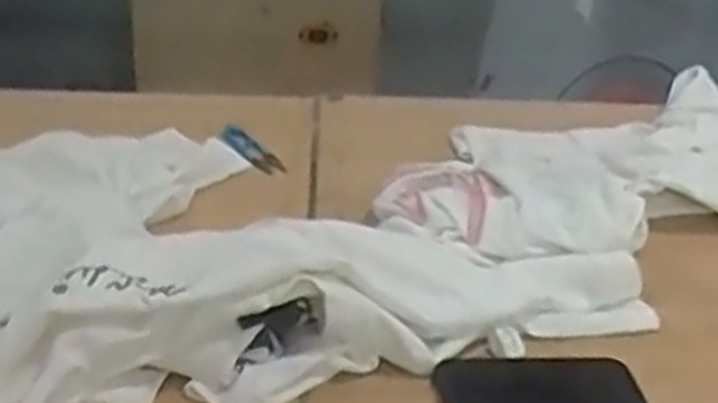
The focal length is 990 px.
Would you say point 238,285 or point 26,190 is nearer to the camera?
point 238,285

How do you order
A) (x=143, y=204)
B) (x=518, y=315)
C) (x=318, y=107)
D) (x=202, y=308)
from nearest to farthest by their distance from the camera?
(x=202, y=308) → (x=518, y=315) → (x=143, y=204) → (x=318, y=107)

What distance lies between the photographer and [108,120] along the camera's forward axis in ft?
3.934

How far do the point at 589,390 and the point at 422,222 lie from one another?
0.213 metres

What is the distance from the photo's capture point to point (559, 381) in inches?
30.50

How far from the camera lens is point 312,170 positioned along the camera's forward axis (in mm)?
1079

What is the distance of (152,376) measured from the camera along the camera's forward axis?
2.453 ft

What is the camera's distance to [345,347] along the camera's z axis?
0.763m

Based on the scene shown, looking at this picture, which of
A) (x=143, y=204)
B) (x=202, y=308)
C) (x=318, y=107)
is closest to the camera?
(x=202, y=308)

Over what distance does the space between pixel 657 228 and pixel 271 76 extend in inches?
50.97

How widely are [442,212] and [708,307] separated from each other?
0.791 ft

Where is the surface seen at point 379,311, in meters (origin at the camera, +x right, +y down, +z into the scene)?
(0.015, 0.083, 0.749)

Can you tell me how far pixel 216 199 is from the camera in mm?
1004

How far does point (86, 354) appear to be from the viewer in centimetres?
68.4

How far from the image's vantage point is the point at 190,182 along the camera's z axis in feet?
3.359

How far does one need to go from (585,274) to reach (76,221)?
1.474ft

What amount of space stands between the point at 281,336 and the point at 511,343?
0.185m

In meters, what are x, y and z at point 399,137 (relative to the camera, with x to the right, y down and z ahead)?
(0.047, -0.075, 1.171)

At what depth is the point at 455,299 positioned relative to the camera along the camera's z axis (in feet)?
2.684

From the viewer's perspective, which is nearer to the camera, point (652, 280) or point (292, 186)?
point (652, 280)

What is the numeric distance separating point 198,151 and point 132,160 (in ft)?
0.274

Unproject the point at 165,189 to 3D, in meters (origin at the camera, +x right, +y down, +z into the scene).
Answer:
(-0.196, -0.013, 0.998)

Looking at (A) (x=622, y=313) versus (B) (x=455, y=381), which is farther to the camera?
(A) (x=622, y=313)
